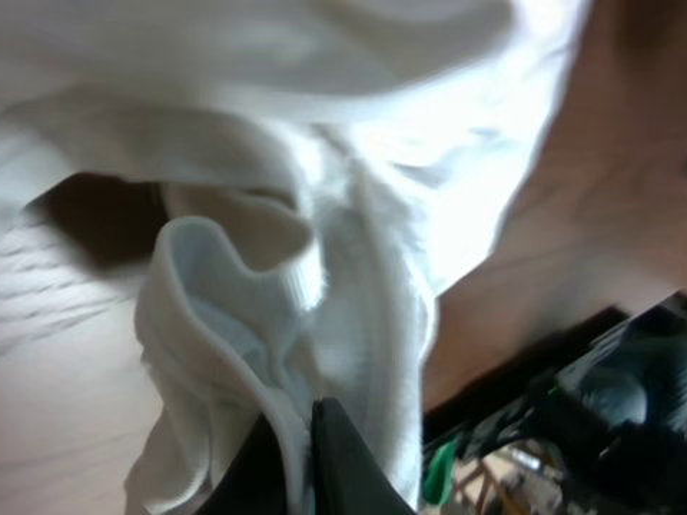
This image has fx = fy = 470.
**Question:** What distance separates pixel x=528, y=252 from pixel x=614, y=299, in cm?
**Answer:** 28

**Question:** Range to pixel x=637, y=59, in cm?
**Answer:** 32

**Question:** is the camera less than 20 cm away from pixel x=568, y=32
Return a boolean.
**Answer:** False

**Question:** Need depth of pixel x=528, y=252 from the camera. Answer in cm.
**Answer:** 37

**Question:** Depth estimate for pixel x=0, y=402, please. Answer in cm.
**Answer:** 16

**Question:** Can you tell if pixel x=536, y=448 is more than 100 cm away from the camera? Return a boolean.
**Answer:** False

